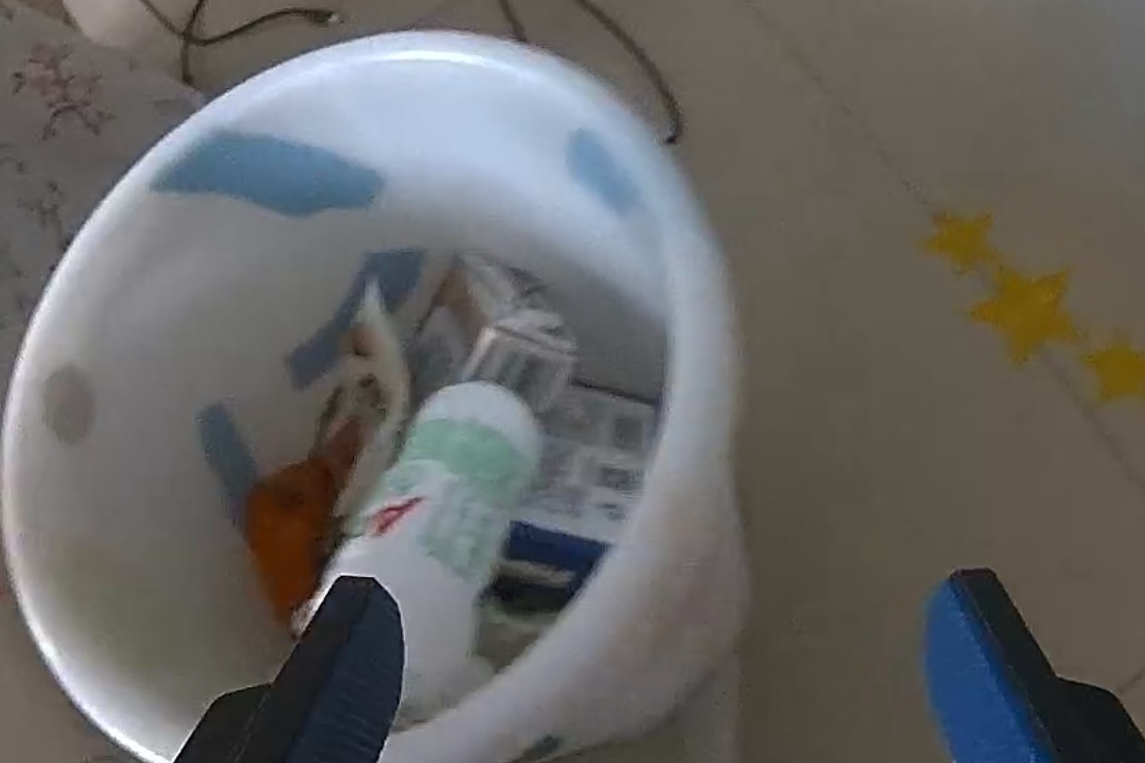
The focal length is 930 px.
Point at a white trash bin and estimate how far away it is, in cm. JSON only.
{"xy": [179, 340], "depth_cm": 24.8}
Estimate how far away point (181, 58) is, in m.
0.616
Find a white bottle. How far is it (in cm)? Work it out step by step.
Pixel: (431, 528)
Edge pixels: (353, 532), (496, 564)
Apparent size = sqrt((496 - 353)**2 + (564 - 532)**2) = 147 px
Actual size ~ 3.5 cm
Distance from the camera = focal length * actual size / apparent size = 930 * 3.5 / 147 = 22.1 cm
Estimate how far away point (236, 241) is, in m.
0.254
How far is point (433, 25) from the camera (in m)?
0.597
